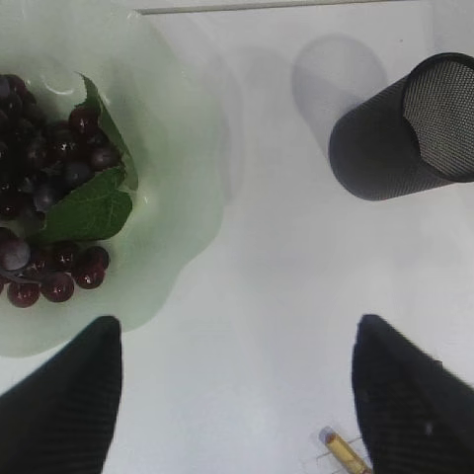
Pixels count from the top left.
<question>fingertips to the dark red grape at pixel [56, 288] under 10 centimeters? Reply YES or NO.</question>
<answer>NO</answer>
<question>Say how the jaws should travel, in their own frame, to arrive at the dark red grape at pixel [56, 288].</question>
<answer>left 10.7 centimeters, down 7.1 centimeters and forward 15.7 centimeters</answer>
